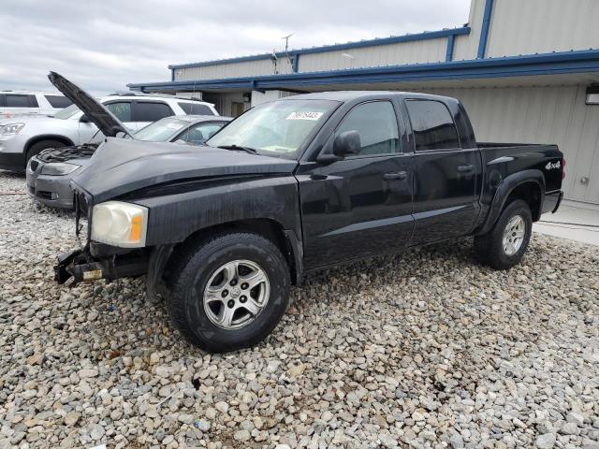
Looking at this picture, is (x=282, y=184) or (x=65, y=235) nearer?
(x=282, y=184)

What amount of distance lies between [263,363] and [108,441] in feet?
3.53

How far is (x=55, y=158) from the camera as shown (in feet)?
21.4

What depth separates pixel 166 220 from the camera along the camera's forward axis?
8.96 ft

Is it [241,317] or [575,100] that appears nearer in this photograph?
[241,317]

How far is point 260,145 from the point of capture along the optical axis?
3.72 metres

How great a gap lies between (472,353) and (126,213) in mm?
2656

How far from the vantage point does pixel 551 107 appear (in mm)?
9336

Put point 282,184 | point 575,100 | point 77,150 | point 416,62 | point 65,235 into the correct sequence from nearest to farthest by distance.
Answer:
point 282,184 → point 65,235 → point 77,150 → point 575,100 → point 416,62

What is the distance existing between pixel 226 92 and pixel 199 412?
705 inches

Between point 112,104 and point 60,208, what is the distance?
3.39 meters

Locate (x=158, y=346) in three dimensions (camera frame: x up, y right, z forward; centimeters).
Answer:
(-88, -101, 323)

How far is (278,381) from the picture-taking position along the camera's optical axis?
2951 mm

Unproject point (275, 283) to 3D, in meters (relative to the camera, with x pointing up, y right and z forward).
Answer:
(-0.42, -0.17, 3.19)

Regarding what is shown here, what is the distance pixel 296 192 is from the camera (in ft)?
10.7

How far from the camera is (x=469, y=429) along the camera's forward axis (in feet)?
8.52

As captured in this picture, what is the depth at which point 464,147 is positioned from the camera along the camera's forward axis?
4.53m

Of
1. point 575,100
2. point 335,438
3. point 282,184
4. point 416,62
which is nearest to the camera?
point 335,438

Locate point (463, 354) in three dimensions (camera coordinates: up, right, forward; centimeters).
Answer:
(-98, 123, 337)

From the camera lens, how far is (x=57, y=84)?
529 centimetres

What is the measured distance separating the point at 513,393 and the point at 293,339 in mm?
1549

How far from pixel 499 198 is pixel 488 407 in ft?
8.41

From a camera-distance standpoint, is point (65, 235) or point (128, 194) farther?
point (65, 235)
